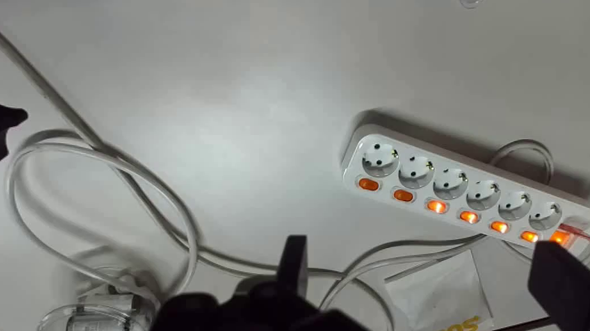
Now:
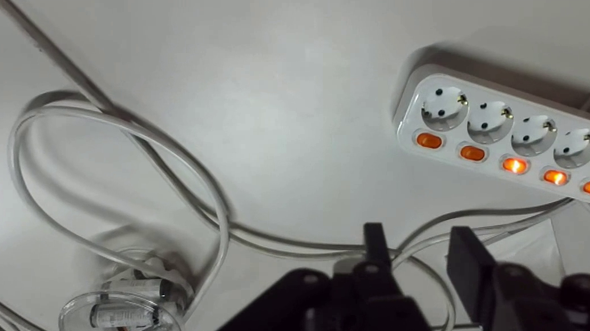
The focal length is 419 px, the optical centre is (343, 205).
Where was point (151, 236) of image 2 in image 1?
[126, 255]
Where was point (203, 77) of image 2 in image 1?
[184, 125]
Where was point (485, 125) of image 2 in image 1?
[413, 173]
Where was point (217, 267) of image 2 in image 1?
[185, 285]
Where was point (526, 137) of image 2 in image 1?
[446, 184]
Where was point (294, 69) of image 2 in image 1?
[260, 122]
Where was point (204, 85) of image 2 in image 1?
[184, 131]
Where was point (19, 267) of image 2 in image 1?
out of view
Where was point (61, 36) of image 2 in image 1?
[64, 87]
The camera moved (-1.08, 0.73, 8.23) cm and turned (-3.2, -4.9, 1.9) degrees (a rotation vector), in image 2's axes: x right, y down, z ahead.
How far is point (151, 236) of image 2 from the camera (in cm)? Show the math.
Same point in image 1: (126, 255)
Lens distortion: small
Corrected for the turn = (126, 255) rotated by (3.2, 4.9, -1.9) degrees = (172, 236)
Parallax in x = 172 - 151 = 21 px
Pixels from centre = 172 - 343 = -171 px
Depth = (focal length * move right - pixels from centre * move ahead) / parallax = (419 * (-1.08) - (-171) * 8.23) / 21 = (-452.52 - (-1407.33)) / 21 = 954.81 / 21 = 45.5 cm
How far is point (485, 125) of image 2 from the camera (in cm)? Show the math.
Same point in image 1: (413, 173)
Lens distortion: small
Corrected for the turn = (413, 173) rotated by (3.2, 4.9, -1.9) degrees = (449, 146)
Parallax in x = 449 - 485 = -36 px
Pixels from centre = 449 - 343 = 106 px
Depth = (focal length * move right - pixels from centre * move ahead) / parallax = (419 * (-1.08) - 106 * 8.23) / (-36) = (-452.52 - 872.38) / (-36) = -1324.9 / (-36) = 36.8 cm
